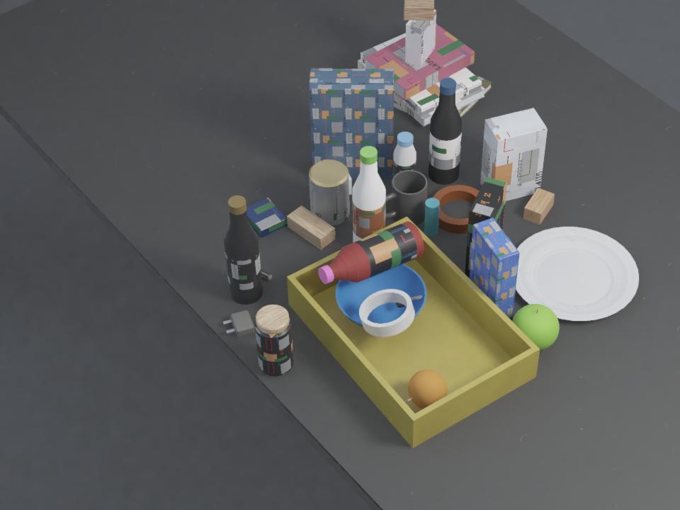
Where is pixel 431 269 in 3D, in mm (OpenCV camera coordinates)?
(167, 26, 2519)

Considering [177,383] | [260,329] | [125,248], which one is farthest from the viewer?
[125,248]

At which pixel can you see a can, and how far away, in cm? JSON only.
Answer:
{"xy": [329, 191], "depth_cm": 255.8}

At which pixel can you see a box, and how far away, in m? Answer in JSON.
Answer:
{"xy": [352, 116], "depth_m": 2.597}

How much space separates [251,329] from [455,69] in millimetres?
756

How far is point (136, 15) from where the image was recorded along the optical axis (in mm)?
3091

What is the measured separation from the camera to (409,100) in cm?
280.0

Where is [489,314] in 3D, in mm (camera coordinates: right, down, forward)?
(259, 103, 2398)

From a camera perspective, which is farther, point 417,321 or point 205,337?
point 205,337

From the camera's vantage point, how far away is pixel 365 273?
2.408 metres

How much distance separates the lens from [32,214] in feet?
12.182

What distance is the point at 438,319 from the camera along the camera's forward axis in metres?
2.461

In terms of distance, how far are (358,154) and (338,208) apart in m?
0.134

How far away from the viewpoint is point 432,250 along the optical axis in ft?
8.146

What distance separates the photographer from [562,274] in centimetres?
252.7

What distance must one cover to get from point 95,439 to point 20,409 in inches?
8.28

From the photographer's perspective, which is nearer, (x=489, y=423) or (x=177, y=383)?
(x=489, y=423)

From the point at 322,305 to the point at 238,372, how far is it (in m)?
0.891

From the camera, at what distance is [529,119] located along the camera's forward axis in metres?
2.577
